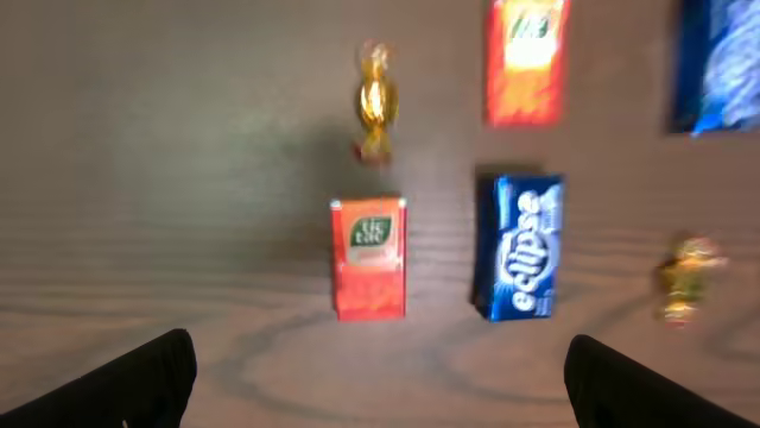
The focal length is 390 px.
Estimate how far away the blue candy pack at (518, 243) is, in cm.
19.8
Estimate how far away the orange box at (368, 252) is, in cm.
20.1
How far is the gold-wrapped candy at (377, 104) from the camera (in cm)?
19.3
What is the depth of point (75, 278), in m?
0.19
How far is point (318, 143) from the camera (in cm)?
19.3
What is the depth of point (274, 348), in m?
0.20
